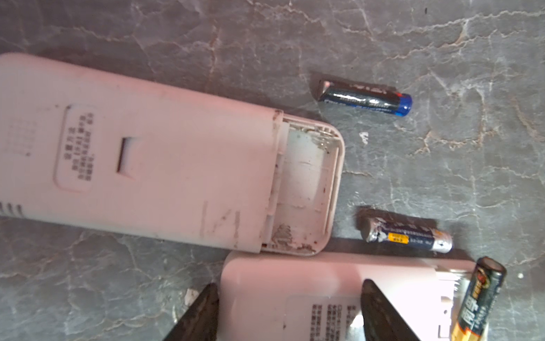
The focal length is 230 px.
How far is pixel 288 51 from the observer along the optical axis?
0.346 feet

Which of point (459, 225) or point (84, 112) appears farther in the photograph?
point (459, 225)

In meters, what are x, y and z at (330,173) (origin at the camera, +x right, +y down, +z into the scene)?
(0.026, 0.001, 0.101)

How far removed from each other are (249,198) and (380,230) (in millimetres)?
60

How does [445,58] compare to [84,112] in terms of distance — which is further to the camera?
[445,58]

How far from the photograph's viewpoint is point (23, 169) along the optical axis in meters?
0.09

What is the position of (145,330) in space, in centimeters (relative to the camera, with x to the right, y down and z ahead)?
(-5.4, 6.4, 10.8)

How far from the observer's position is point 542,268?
12.0 centimetres

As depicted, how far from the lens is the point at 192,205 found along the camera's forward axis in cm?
9.0

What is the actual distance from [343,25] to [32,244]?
0.16 metres

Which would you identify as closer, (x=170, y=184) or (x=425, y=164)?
(x=170, y=184)

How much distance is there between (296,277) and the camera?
0.09 metres

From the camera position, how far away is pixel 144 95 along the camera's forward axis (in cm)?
8.8

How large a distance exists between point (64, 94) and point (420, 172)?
0.15 metres

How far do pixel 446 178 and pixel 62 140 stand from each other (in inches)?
6.44

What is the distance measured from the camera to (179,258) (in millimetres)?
108

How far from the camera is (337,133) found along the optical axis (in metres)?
0.10

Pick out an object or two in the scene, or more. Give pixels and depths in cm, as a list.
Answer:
- white remote control (302, 290): 9.4 cm
